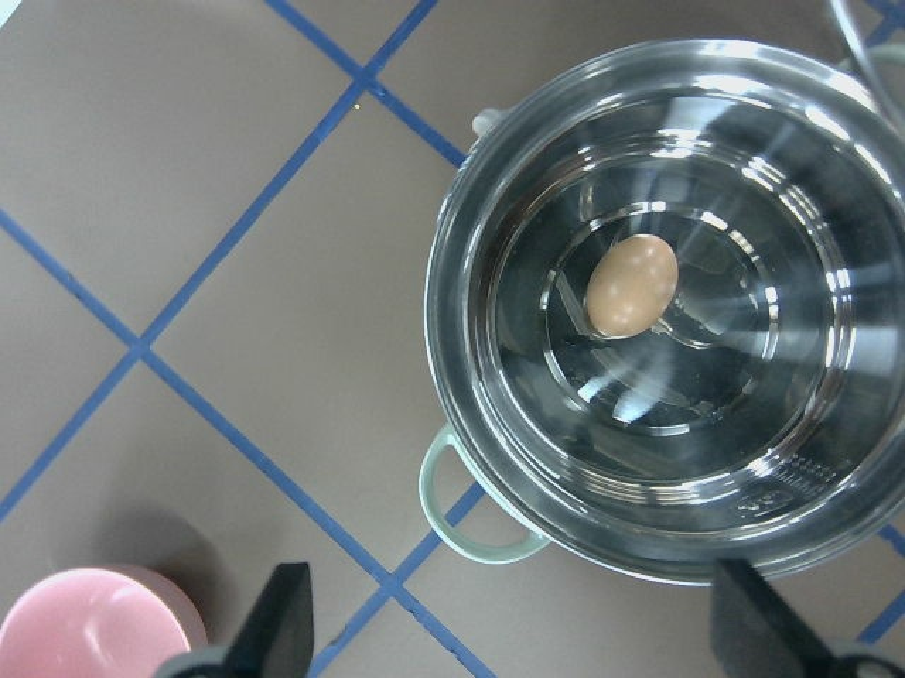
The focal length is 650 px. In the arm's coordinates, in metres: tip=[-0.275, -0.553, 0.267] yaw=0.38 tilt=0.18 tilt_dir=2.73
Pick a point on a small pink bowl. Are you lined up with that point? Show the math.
Small pink bowl: at (92, 622)
Spot straight below the gripper: (522, 475)
Gap right in the picture ≈ -0.294 m
Gap up in the picture ≈ -0.123 m
Picture right, in the arm's axes = (cos(yaw), sin(yaw)) = (cos(0.38), sin(0.38)) = (0.929, 0.371)
Picture up, in the arm's axes = (-sin(yaw), cos(yaw)) = (-0.371, 0.929)
Move = gap right × picture right + gap up × picture up = -0.294 × (0.929, 0.371) + (-0.123) × (-0.371, 0.929) = (-0.227, -0.223) m
Target = tip + move = (-0.275, -0.553) + (-0.227, -0.223) = (-0.502, -0.776) m
Distance to move = √((-0.227)² + (-0.223)²) = 0.318 m
Lined up (within 0.02 m)? 0.318 ≥ 0.02, so no
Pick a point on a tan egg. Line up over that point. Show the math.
Tan egg: at (632, 283)
Spot straight below the gripper: (522, 475)
Gap right in the picture ≈ 0.058 m
Gap up in the picture ≈ 0.090 m
Picture right, in the arm's axes = (cos(yaw), sin(yaw)) = (cos(0.38), sin(0.38)) = (0.929, 0.371)
Picture up, in the arm's axes = (-sin(yaw), cos(yaw)) = (-0.371, 0.929)
Move = gap right × picture right + gap up × picture up = 0.058 × (0.929, 0.371) + 0.090 × (-0.371, 0.929) = (0.020, 0.105) m
Target = tip + move = (-0.275, -0.553) + (0.020, 0.105) = (-0.255, -0.448) m
Distance to move = √(0.020² + 0.105²) = 0.107 m
Lined up before the move (within 0.02 m)? 0.107 ≥ 0.02, so no
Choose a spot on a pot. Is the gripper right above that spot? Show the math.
Pot: at (733, 430)
Spot straight below the gripper: (522, 475)
Gap right in the picture ≈ 0.114 m
Gap up in the picture ≈ 0.010 m
Picture right, in the arm's axes = (cos(yaw), sin(yaw)) = (cos(0.38), sin(0.38)) = (0.929, 0.371)
Picture up, in the arm's axes = (-sin(yaw), cos(yaw)) = (-0.371, 0.929)
Move = gap right × picture right + gap up × picture up = 0.114 × (0.929, 0.371) + 0.010 × (-0.371, 0.929) = (0.102, 0.052) m
Target = tip + move = (-0.275, -0.553) + (0.102, 0.052) = (-0.173, -0.501) m
Distance to move = √(0.102² + 0.052²) = 0.114 m
Lined up (within 0.02 m)? 0.114 ≥ 0.02, so no
